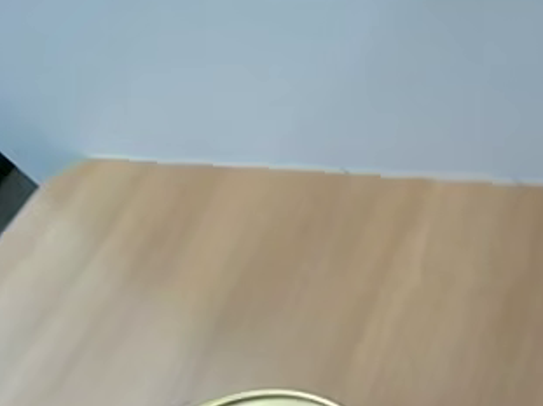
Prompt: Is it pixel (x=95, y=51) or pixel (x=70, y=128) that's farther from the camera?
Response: pixel (x=70, y=128)

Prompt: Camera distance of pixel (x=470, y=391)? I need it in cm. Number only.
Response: 35.7

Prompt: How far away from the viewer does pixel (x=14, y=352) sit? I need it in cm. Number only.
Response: 56.9

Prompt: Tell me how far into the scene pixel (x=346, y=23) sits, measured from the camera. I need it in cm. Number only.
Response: 40.0

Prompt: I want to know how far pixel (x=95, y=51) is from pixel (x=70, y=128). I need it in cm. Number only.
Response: 15.0

